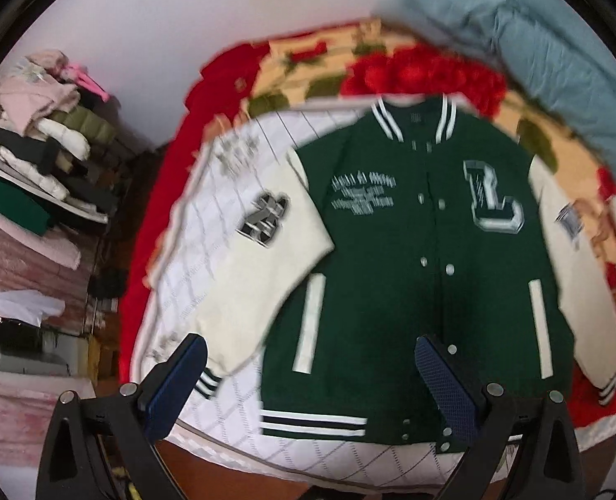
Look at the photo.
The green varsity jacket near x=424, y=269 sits 36.2 centimeters from the camera.
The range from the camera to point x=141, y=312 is 49.6 centimeters.
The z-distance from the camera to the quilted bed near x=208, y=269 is 48.4 centimeters.
